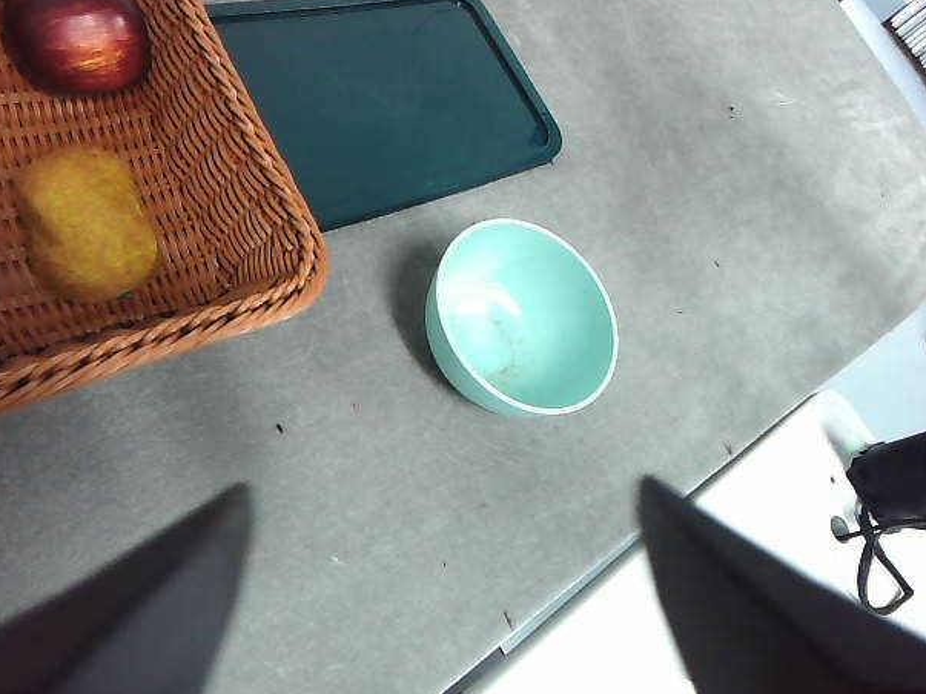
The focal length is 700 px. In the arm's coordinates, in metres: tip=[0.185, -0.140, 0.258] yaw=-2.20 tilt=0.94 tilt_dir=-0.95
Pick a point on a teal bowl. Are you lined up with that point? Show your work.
Teal bowl: at (519, 313)
Where the gripper would land if lowered vertically: (239, 642)
Offset right in the image ~ 0.150 m
Offset up in the image ~ 0.202 m
Image right, in the arm's axes = (cos(yaw), sin(yaw)) = (cos(-2.20), sin(-2.20)) = (-0.589, -0.808)
Image up, in the arm's axes = (-sin(yaw), cos(yaw)) = (0.808, -0.589)
Move = offset right * image right + offset up * image up = 0.150 * (-0.589, -0.808) + 0.202 * (0.808, -0.589) = (0.075, -0.240) m
New position = tip + move = (0.185, -0.140) + (0.075, -0.240) = (0.260, -0.380) m
Distance to move = sqrt(0.075**2 + (-0.240)**2) = 0.251 m
Lined up (within 0.02 m)? 0.251 >= 0.02, so no
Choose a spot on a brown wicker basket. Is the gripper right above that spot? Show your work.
Brown wicker basket: at (243, 252)
Where the gripper would land if lowered vertically: (239, 642)
Offset right in the image ~ -0.030 m
Offset up in the image ~ 0.181 m
Image right, in the arm's axes = (cos(yaw), sin(yaw)) = (cos(-2.20), sin(-2.20)) = (-0.589, -0.808)
Image up, in the arm's axes = (-sin(yaw), cos(yaw)) = (0.808, -0.589)
Move = offset right * image right + offset up * image up = -0.030 * (-0.589, -0.808) + 0.181 * (0.808, -0.589) = (0.164, -0.082) m
New position = tip + move = (0.185, -0.140) + (0.164, -0.082) = (0.349, -0.222) m
Distance to move = sqrt(0.164**2 + (-0.082)**2) = 0.183 m
Lined up (within 0.02 m)? 0.183 >= 0.02, so no
